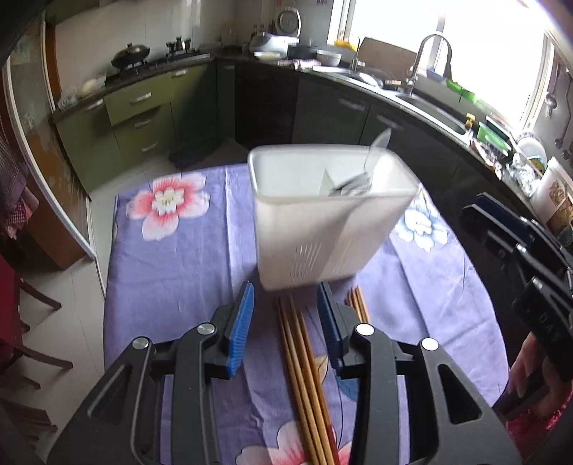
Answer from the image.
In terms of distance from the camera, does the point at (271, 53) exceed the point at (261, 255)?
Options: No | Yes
Yes
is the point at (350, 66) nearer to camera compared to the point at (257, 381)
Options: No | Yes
No
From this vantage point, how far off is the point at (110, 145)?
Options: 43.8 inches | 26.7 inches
43.8 inches
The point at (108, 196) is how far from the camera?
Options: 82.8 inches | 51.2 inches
51.2 inches
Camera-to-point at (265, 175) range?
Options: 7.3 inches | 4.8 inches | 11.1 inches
7.3 inches
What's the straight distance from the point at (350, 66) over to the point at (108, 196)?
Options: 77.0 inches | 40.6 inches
77.0 inches
